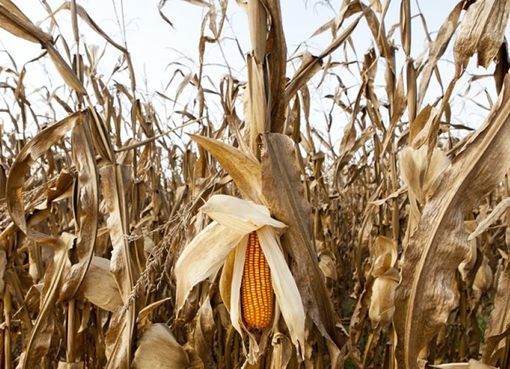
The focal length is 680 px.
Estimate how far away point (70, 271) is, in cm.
121.2
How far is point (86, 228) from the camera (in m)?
1.19
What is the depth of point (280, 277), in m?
0.98
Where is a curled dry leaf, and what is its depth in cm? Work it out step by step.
Position in the image: (297, 231)
Endpoints: (268, 133), (339, 347)
Apparent span = sqrt((339 - 268)^2 + (347 - 133)^2) = 225 px
True span: about 34.0 cm
Depth = focal length * true span / apparent span = 680 * 34.0 / 225 = 102.8 cm
